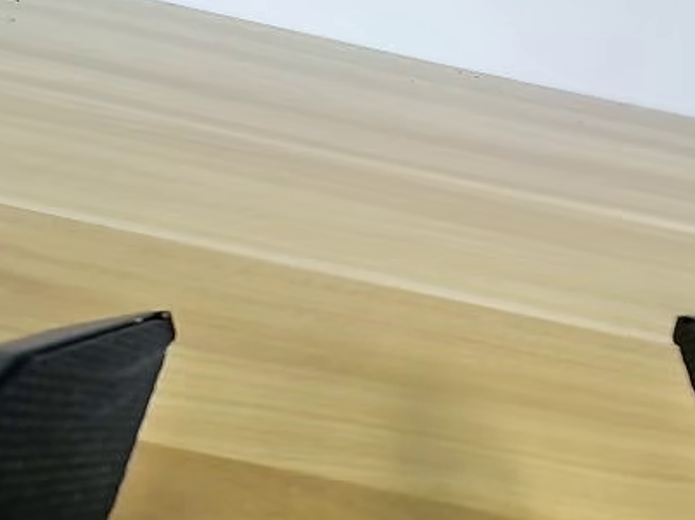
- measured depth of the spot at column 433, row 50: 54.5 cm
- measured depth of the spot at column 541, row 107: 47.0 cm
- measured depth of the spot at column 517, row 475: 13.5 cm
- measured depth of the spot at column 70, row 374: 7.1 cm
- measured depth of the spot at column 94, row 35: 45.1 cm
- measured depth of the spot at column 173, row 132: 30.8 cm
